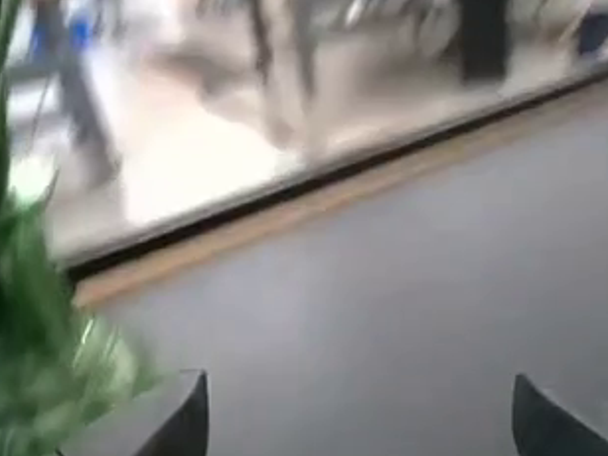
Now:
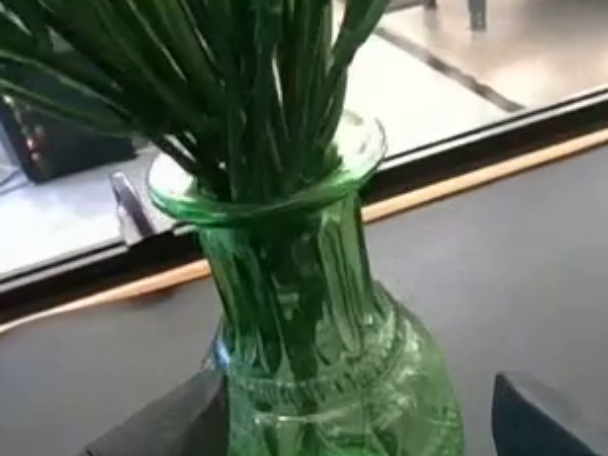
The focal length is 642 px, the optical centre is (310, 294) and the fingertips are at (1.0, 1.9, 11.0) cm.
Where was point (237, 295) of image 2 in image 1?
out of view
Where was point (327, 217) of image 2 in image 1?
[13, 239]
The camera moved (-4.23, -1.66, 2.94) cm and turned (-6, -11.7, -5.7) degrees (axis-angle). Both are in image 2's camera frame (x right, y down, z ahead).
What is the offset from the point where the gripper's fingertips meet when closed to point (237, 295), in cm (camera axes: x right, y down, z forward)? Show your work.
In image 1: out of view, so can't triangulate
Depth by eye: about 13.8 cm
Right of the camera = (x - centre x) * depth / focal length = (237 - 310) * 13.8 / 642 = -1.6 cm
Down from the camera = (y - centre y) * depth / focal length = (295 - 294) * 13.8 / 642 = 0.0 cm
From the fingertips = (right, down, depth) - fingertips = (-1.6, 0.0, 13.8) - (1.0, 1.9, 11.0) = (-2.6, -1.9, 2.8) cm
Between the fingers? no
